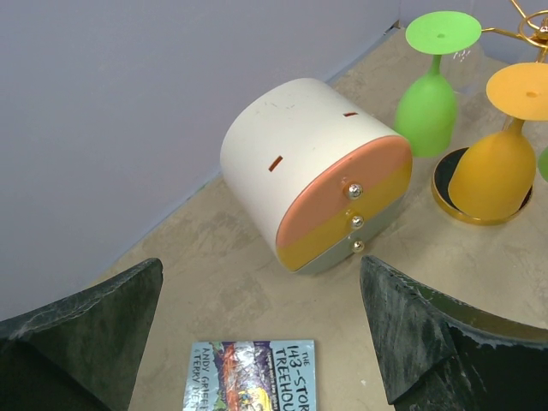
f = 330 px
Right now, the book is 41.5 centimeters from the gripper tips.
